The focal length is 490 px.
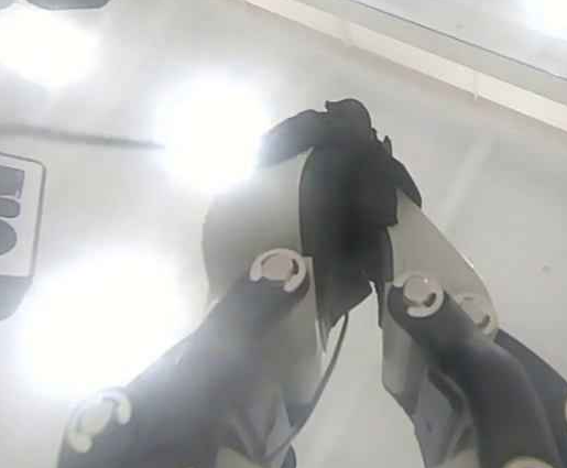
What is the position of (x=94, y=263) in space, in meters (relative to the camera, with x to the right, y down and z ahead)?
(-2.083, 0.271, 6.114)

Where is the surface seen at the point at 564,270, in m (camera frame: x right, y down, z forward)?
(3.129, 0.395, 5.111)

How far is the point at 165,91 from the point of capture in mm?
6320

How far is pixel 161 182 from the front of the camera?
607.0cm

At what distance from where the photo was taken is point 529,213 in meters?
5.207

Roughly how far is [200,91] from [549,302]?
15.885 ft

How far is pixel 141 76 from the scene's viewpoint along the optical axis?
641.7 centimetres

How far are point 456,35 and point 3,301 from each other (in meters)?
5.528

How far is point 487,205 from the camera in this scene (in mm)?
5355

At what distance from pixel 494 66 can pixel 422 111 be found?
110.0cm

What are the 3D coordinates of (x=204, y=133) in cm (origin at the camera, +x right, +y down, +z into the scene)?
(-92.5, -127.3, 612.6)

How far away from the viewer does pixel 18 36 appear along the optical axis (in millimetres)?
6599

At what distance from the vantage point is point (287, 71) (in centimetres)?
600.3

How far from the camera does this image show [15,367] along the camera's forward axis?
6.179m

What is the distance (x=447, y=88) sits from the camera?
5355mm
